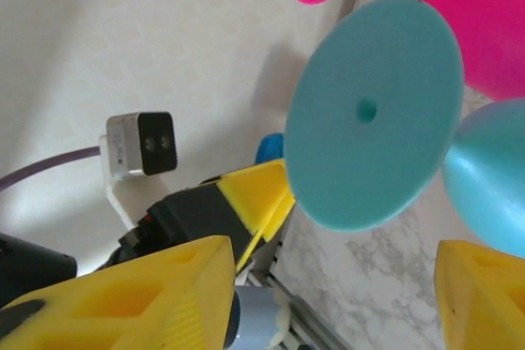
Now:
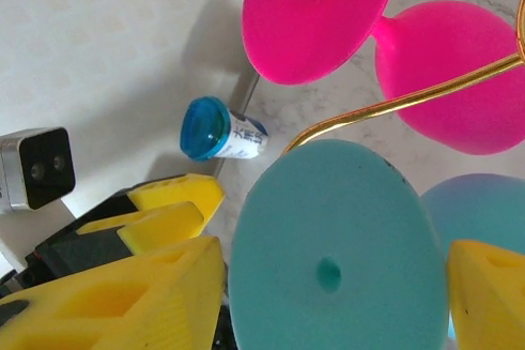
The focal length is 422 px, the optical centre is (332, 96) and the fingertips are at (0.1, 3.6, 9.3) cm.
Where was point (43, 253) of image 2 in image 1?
[154, 210]
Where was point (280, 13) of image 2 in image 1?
out of view
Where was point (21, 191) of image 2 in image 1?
[138, 158]
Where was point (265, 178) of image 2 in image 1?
[318, 50]
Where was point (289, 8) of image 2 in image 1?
out of view
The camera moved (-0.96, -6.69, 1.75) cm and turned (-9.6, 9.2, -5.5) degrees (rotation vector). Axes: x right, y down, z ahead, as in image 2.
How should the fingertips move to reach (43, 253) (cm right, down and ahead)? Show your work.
Same point in image 1: (154, 210)
Lens distortion: small
With the camera's turn undone = (154, 210) rotated by (9.6, -9.2, 5.5) degrees = (67, 122)
Shift in y = 122 - 253 = -131 px
Pixels from centre = 122 - 96 = 26 px
Depth = (focal length * move down - pixels from centre * move ahead) / shift = (422 * (-6.69) - 26 * 1.75) / (-131) = (-2823.18 - 45.5) / (-131) = -2868.68 / (-131) = 21.9 cm
Right of the camera ~ -15.2 cm
Down from the camera ~ 8.2 cm
Offset = (right, down, depth) - fingertips = (-15.2, 8.2, 21.9) - (0.1, 3.6, 9.3) = (-15.3, 4.6, 12.6) cm
Is that point where the fingertips would close? no
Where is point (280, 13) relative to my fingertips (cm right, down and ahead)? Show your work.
Same point in image 1: out of view, so can't triangulate
Depth ~ 16.0 cm
Right of the camera = (x - centre x) * depth / focal length = (280 - 332) * 16.0 / 422 = -2.0 cm
Down from the camera = (y - centre y) * depth / focal length = (13 - 96) * 16.0 / 422 = -3.1 cm
Offset = (right, down, depth) - fingertips = (-2.0, -3.1, 16.0) - (0.1, 3.6, 9.3) = (-2.1, -6.7, 6.7) cm
Is that point where the fingertips would close? no
